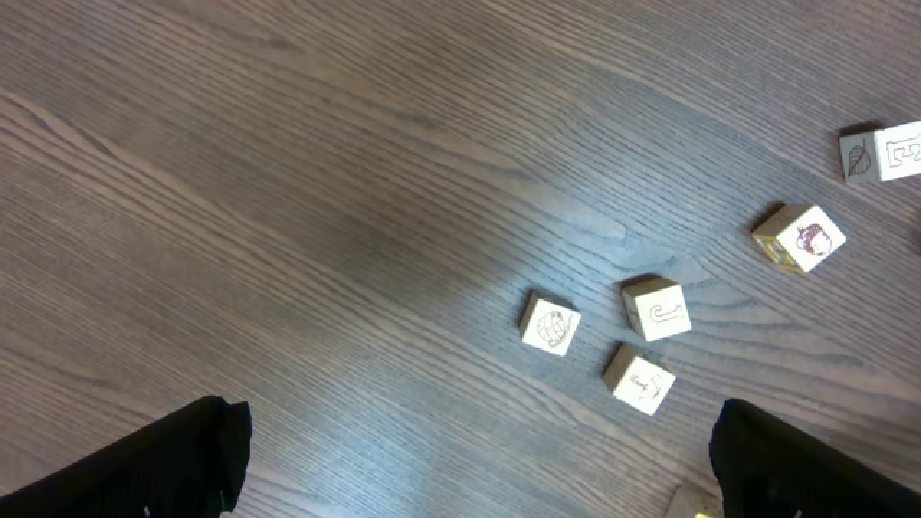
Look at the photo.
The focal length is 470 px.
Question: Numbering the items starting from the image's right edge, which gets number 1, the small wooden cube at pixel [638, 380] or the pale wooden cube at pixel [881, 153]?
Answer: the pale wooden cube

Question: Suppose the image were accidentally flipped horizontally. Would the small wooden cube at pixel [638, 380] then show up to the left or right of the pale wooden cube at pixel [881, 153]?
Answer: right

